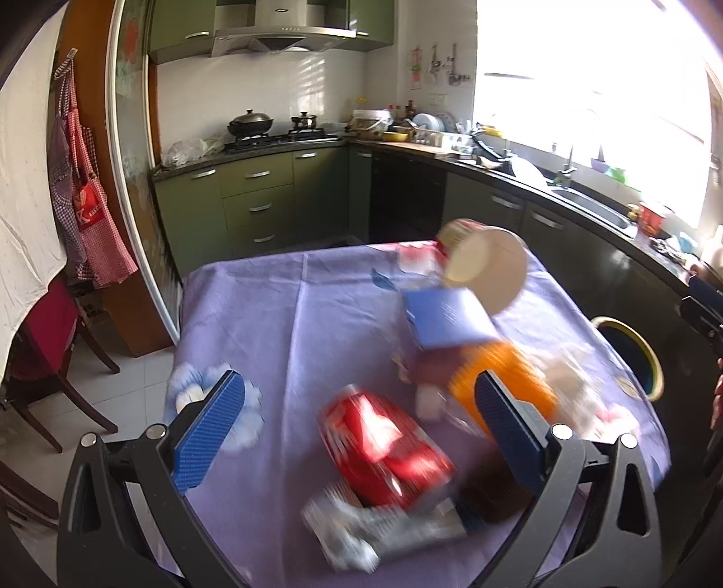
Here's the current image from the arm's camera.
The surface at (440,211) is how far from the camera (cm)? 120.8 centimeters
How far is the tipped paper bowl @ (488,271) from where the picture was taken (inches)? 14.2 inches
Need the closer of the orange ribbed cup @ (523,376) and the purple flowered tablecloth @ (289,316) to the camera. The orange ribbed cup
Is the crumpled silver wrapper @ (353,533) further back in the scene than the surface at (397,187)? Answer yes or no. No
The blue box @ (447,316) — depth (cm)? 23.5 centimeters
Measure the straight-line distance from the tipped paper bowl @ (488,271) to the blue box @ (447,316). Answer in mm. 173 millimeters
